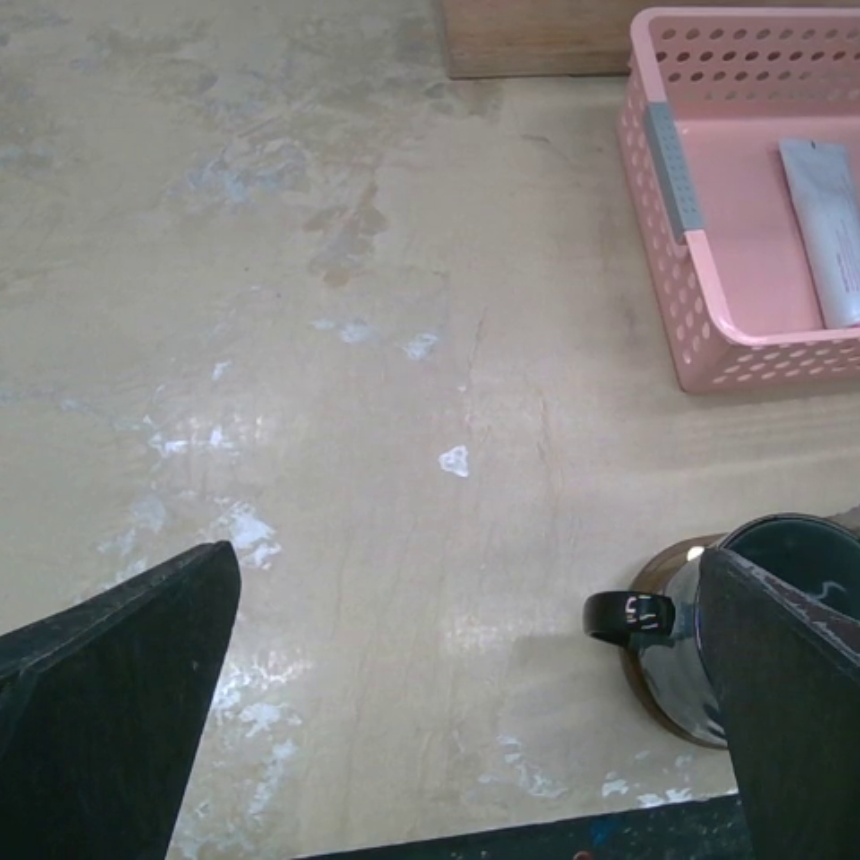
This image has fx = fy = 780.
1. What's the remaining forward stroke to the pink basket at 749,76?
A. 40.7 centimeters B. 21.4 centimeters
A
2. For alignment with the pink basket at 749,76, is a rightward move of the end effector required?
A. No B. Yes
B
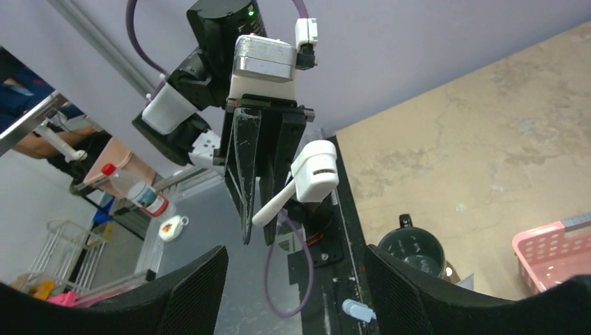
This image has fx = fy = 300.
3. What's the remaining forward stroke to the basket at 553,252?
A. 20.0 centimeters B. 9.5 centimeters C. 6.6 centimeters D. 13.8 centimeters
D
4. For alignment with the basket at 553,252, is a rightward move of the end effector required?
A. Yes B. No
A
